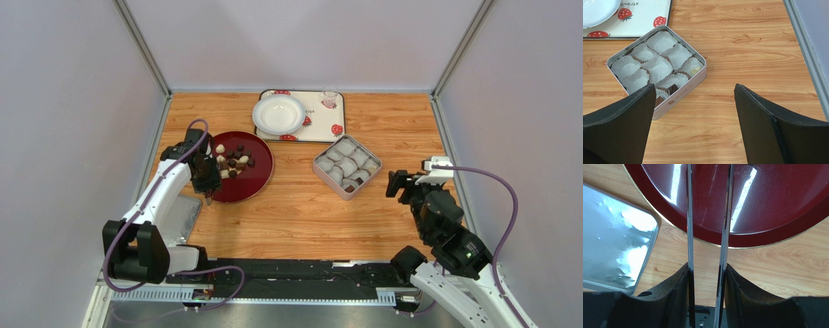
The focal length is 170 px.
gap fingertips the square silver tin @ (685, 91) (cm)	25.3
